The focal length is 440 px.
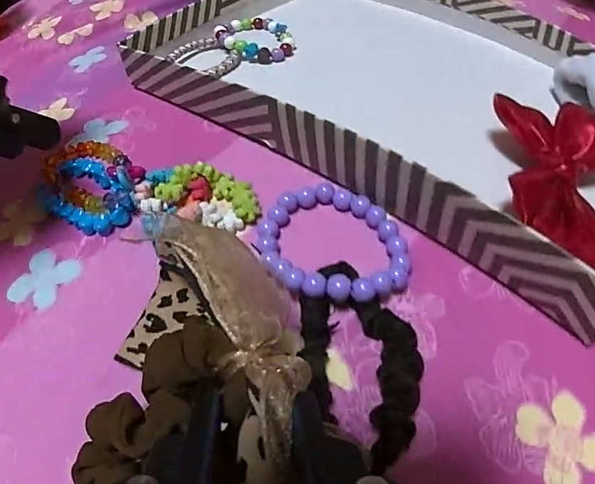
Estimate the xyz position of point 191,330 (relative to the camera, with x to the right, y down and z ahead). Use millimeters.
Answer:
(-32, 27, 128)

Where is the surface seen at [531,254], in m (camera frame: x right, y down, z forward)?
(0.090, 0.003, 0.151)

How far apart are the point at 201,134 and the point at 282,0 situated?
202mm

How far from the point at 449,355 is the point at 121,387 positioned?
0.426 feet

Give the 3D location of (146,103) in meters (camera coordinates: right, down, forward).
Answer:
(-0.101, -0.098, 0.280)

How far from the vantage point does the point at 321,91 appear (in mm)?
266

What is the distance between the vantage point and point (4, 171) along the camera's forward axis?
0.252 m

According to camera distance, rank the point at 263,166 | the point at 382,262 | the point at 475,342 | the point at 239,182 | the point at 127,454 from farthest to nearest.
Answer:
1. the point at 263,166
2. the point at 239,182
3. the point at 382,262
4. the point at 475,342
5. the point at 127,454

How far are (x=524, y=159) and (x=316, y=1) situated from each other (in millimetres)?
252

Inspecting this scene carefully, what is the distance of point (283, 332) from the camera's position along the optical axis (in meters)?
0.128

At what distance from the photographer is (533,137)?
0.201m

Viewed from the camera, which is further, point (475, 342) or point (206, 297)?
point (475, 342)

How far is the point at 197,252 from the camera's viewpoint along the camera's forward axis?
0.468ft

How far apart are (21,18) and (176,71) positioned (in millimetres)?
474

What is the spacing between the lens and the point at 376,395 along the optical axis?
5.92 inches

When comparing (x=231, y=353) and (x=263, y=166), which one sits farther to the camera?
(x=263, y=166)

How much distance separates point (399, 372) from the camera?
0.146m

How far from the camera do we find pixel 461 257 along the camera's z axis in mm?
186

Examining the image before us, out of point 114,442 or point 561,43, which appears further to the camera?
point 561,43

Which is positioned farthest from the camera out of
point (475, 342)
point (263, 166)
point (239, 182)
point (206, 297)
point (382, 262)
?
point (263, 166)

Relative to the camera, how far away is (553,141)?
7.91 inches

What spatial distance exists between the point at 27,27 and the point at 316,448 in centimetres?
61.0

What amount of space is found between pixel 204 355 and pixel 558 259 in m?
0.129
